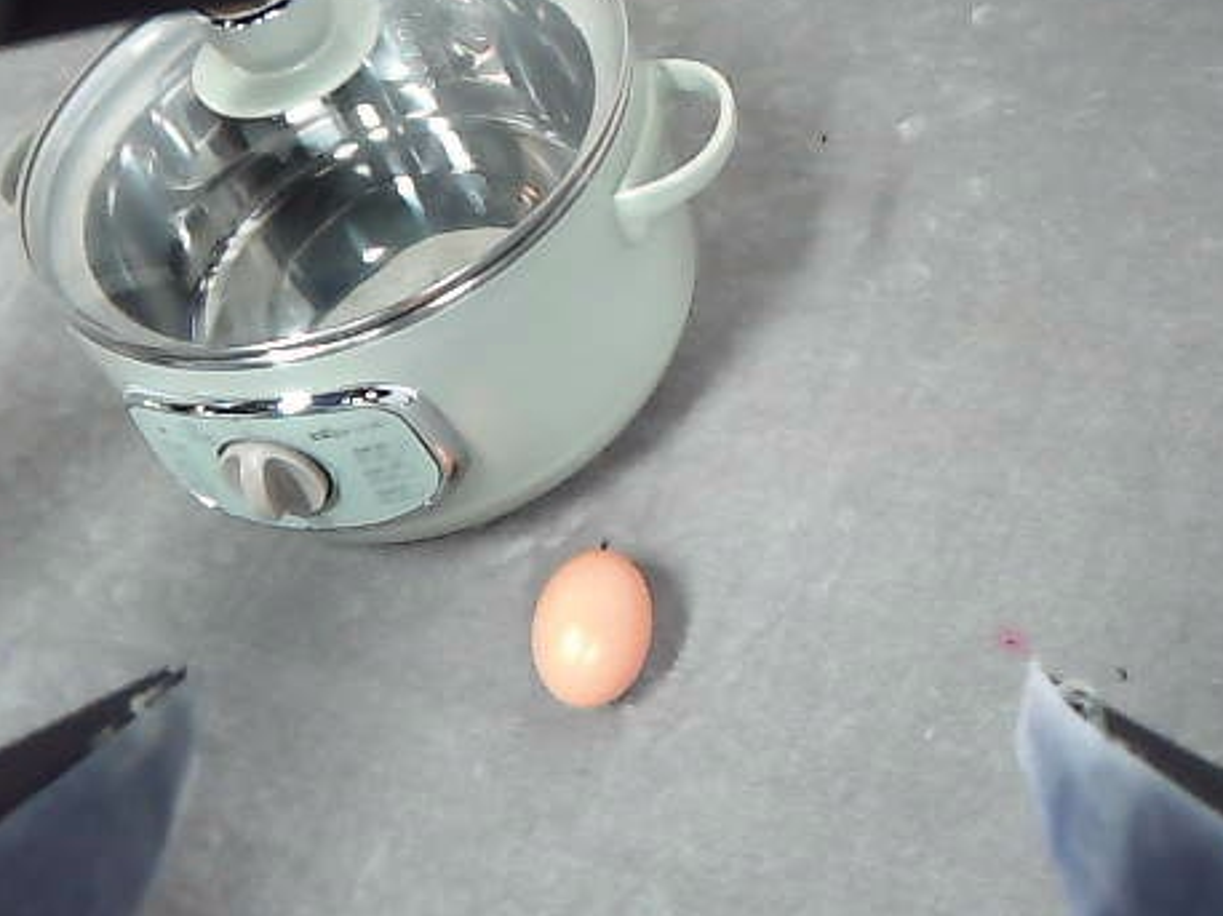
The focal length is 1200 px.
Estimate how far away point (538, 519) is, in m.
0.49
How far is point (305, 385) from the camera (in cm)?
38.9
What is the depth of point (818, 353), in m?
0.50
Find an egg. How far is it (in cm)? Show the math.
Pixel: (594, 620)
Edges: (592, 551), (592, 706)
Size in pixels = 706 - 551 = 155 px
Actual size ≈ 5.5 cm
Distance = focal length * actual size / size in pixels = 1200 * 5.5 / 155 = 42.6 cm
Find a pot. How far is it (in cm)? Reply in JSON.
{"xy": [356, 225], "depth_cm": 53.4}
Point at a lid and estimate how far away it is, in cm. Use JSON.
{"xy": [273, 180], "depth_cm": 51.2}
